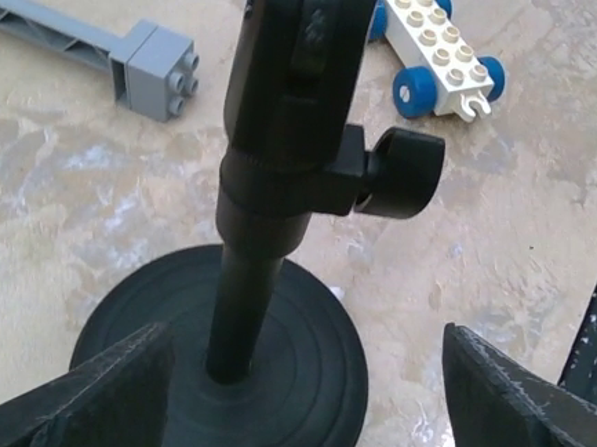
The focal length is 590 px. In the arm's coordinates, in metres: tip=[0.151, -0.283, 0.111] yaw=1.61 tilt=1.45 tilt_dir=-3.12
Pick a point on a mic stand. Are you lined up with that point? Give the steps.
Mic stand: at (276, 210)
Where the gripper would land if lowered vertically: (273, 439)
Error right in the image ≈ -0.013 m
Error up in the image ≈ 0.010 m
Image right, in the arm's axes = (cos(yaw), sin(yaw)) = (cos(1.61), sin(1.61)) = (-0.039, 0.999)
Image up, in the arm's axes = (-sin(yaw), cos(yaw)) = (-0.999, -0.039)
Move = error right * image right + error up * image up = -0.013 * (-0.039, 0.999) + 0.010 * (-0.999, -0.039) = (-0.009, -0.013) m
Target = tip + move = (0.151, -0.283) + (-0.009, -0.013) = (0.142, -0.296) m
Length of the move = sqrt((-0.009)^2 + (-0.013)^2) = 0.016 m
Lined up (within 0.02 m)? 0.016 < 0.02, so yes
